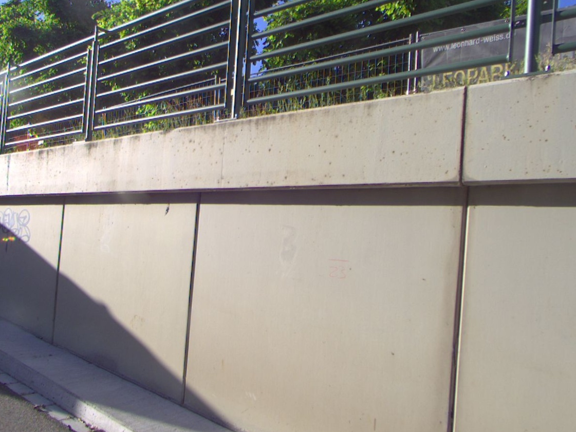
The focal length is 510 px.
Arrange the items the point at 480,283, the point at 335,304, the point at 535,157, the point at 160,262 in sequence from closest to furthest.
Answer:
the point at 535,157, the point at 480,283, the point at 335,304, the point at 160,262

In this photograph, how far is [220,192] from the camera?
3745mm

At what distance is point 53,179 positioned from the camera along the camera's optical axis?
16.8 ft

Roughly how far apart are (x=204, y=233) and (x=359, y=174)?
1372 mm

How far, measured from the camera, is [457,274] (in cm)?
284

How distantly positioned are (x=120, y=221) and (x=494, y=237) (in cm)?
314

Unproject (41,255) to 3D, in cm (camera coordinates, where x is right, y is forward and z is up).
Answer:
(-270, 528, -41)

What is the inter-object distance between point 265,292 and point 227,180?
823 millimetres

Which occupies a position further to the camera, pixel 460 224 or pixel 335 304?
pixel 335 304

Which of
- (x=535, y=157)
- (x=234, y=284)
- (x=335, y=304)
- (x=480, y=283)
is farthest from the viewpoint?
(x=234, y=284)

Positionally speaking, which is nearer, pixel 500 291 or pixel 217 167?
pixel 500 291

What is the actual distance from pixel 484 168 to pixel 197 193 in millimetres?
2081

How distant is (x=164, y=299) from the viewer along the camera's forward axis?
408 centimetres

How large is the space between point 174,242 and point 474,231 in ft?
7.53

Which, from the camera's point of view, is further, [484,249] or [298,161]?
[298,161]

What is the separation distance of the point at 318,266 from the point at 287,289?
28 cm

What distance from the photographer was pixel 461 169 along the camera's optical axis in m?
2.77

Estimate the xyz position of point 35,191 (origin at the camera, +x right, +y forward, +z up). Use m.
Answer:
(-2.77, 5.30, 0.27)

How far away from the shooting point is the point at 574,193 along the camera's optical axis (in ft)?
8.54

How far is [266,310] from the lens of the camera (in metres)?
3.50

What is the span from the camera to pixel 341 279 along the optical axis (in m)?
3.20

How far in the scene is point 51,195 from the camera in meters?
5.09

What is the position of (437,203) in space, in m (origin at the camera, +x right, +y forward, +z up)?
(0.81, 2.94, 0.07)
